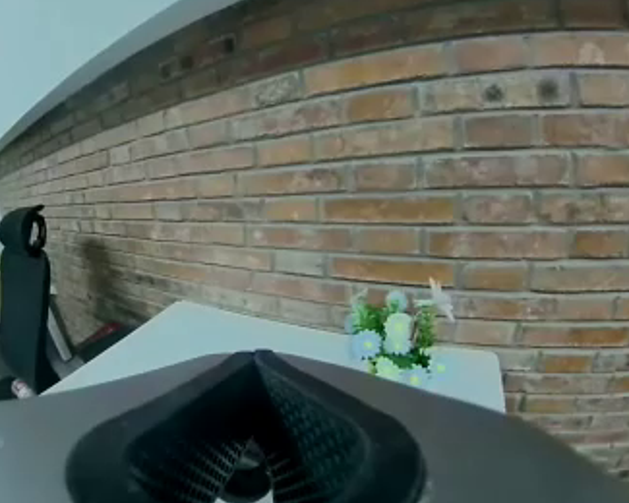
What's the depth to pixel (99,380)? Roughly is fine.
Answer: 50 centimeters
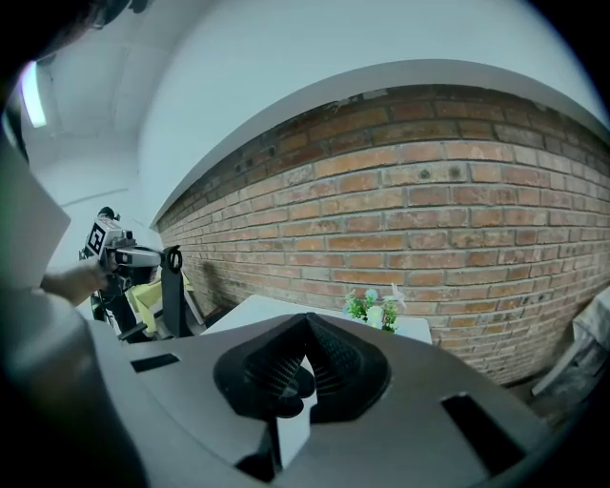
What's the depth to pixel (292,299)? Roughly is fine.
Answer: 63 centimeters
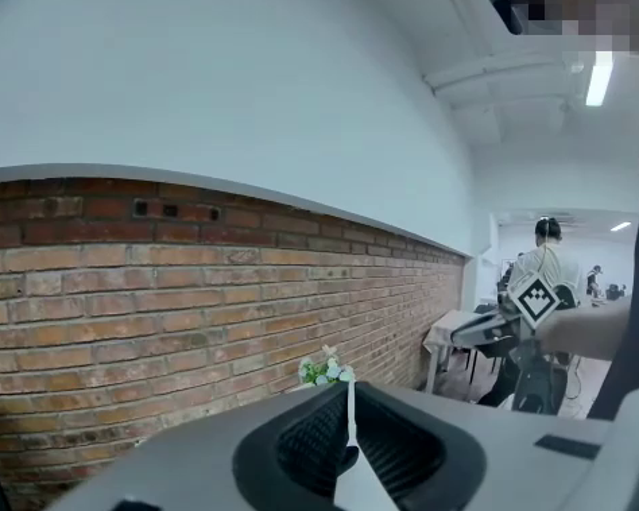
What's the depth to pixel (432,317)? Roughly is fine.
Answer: 165 centimeters
